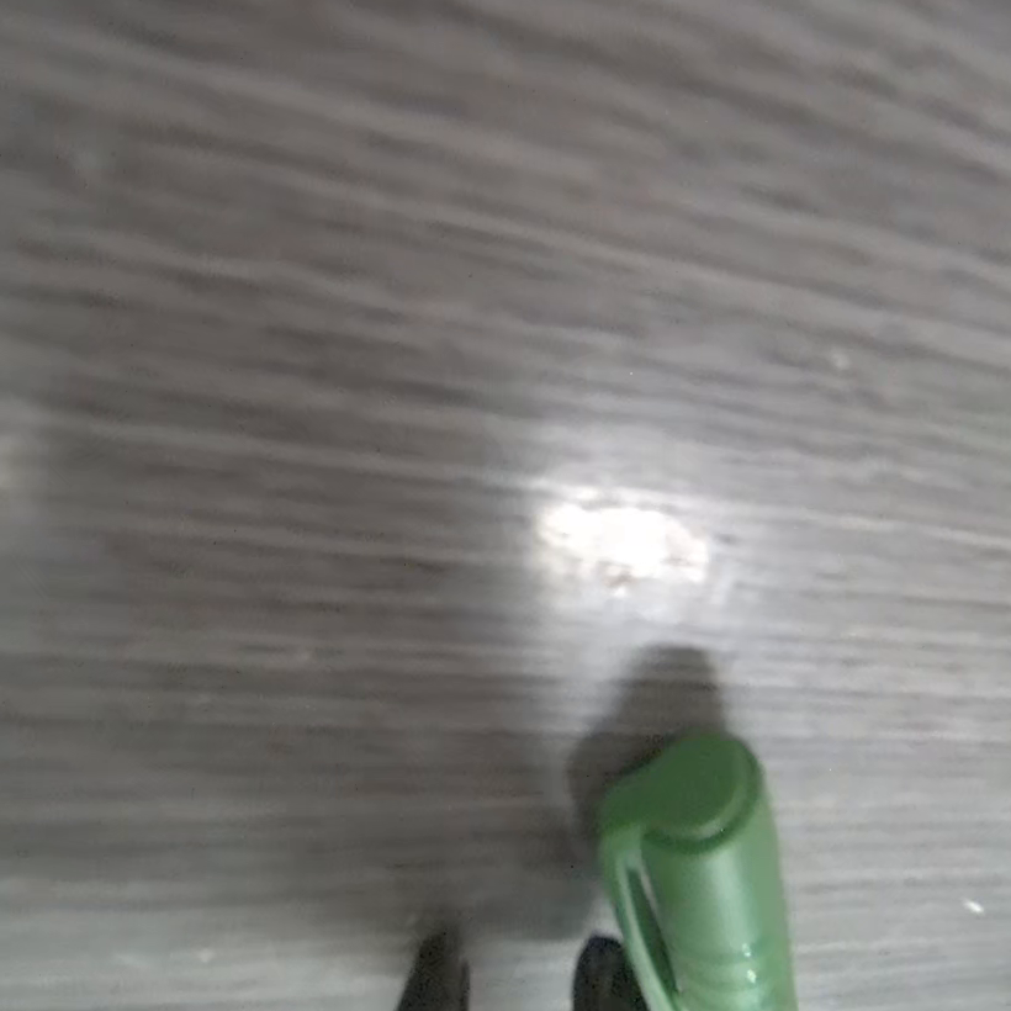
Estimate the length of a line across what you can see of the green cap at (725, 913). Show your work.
Actual span ≈ 1.7 cm
Edges: (623, 934), (783, 902)
Span in pixels = √((783 - 623)² + (934 - 902)²) = 163 px
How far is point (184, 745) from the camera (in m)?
0.069
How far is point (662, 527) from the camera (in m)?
0.066
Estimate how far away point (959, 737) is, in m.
0.091
